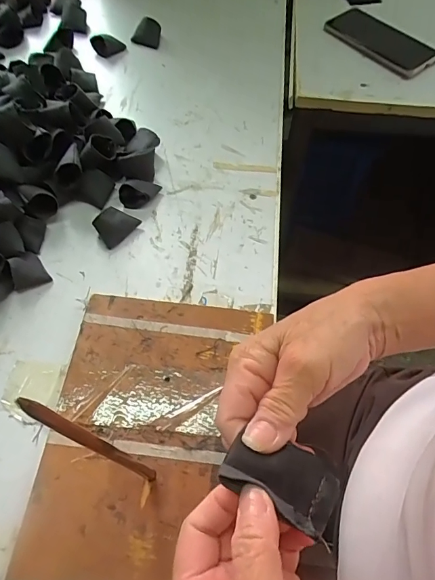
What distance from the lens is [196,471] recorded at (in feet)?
1.086

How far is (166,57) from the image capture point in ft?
2.035

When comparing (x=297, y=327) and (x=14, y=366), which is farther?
(x=14, y=366)

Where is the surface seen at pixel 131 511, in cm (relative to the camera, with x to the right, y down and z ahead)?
(-6.4, 16.6, 31.7)

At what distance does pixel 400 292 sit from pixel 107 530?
26.7 centimetres

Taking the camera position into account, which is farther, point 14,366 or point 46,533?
point 14,366

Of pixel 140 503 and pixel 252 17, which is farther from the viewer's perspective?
pixel 252 17

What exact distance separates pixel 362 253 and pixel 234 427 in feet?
2.998

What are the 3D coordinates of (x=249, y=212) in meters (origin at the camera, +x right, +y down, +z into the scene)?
(0.036, -0.088, 0.475)

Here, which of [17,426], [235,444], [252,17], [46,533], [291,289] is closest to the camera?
[235,444]

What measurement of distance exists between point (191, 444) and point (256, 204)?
0.894 feet

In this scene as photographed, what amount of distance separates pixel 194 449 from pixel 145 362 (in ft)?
0.284

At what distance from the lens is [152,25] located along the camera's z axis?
61.9 cm

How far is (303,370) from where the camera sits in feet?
0.721

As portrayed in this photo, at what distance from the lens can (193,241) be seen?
17.90 inches

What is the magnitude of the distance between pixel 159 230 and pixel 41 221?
0.123m

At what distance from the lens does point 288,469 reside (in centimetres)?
20.8

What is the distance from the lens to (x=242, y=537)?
0.576ft

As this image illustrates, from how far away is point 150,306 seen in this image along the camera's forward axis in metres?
0.404

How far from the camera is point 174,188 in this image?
1.617 feet

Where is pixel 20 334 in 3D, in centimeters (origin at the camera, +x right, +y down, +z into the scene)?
(-18.7, 4.2, 39.9)

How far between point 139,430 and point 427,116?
548 mm

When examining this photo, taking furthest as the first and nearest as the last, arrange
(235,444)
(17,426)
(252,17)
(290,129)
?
(290,129), (252,17), (17,426), (235,444)
